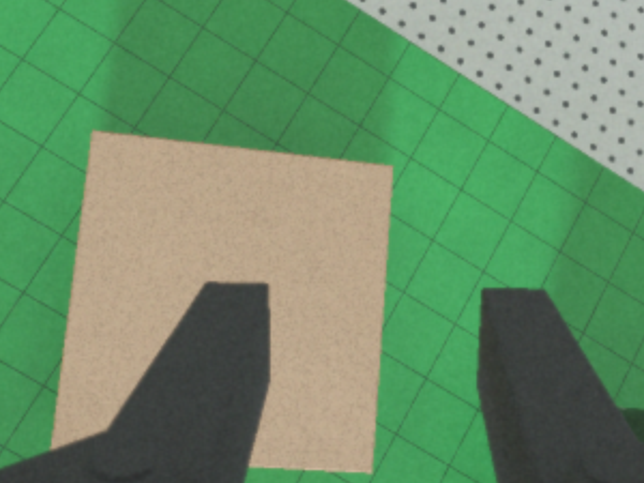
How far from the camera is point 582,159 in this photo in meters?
0.49

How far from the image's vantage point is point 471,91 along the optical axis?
48.8 centimetres

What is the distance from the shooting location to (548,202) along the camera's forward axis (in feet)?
1.60

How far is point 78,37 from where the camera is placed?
45.9cm
